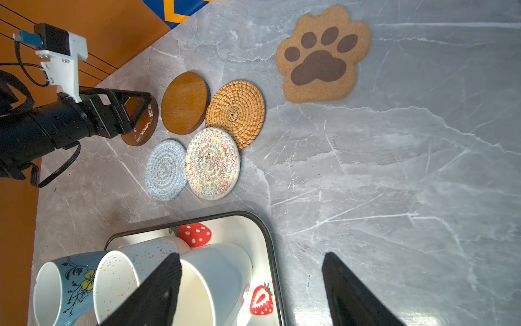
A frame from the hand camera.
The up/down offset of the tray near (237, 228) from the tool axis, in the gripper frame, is 11.0 cm down.
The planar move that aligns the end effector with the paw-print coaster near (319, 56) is 9.0 cm to the right and 9.1 cm up.
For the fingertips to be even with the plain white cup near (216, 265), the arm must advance 5.4 cm.
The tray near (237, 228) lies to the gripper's left.
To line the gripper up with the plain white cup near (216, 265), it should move 3.6 cm to the left and 8.0 cm down.
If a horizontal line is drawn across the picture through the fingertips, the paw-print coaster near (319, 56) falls above it.
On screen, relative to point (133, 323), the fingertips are higher.
